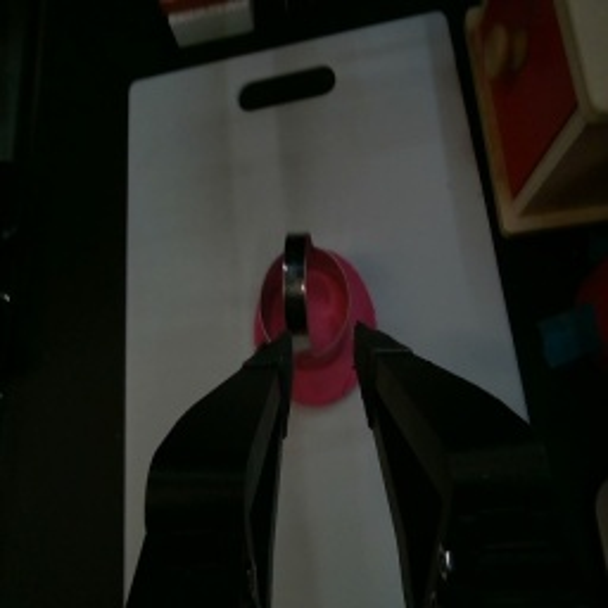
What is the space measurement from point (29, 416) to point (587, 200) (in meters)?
0.41

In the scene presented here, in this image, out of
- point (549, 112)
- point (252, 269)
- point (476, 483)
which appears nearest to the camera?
point (476, 483)

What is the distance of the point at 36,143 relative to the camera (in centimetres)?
32.0

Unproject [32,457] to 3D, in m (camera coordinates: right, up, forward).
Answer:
(-0.197, -0.083, 0.267)

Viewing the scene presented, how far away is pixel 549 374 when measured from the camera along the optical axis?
0.25 metres

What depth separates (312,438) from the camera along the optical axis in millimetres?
252

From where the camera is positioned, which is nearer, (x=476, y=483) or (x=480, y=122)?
(x=476, y=483)

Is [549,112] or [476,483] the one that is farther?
[549,112]

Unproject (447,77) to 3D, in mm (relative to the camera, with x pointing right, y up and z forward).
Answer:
(115, 136, 296)

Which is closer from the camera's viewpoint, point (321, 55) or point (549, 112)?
point (549, 112)

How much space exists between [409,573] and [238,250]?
0.22 m

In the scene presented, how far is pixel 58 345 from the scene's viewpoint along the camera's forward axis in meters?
0.28

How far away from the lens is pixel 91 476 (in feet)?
0.85

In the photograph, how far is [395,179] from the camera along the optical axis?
28.3 cm

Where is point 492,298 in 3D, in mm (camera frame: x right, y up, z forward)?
(133, 3, 259)

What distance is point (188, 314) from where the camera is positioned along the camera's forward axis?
0.28 m

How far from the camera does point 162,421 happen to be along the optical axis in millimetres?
264

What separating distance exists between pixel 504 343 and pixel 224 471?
0.776 ft

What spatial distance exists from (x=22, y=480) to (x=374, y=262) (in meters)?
0.28

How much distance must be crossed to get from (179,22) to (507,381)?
1.075 ft

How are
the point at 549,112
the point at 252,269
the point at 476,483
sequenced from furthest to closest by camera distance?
the point at 252,269 > the point at 549,112 > the point at 476,483

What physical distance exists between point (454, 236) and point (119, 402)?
260mm

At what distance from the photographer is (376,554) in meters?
0.23
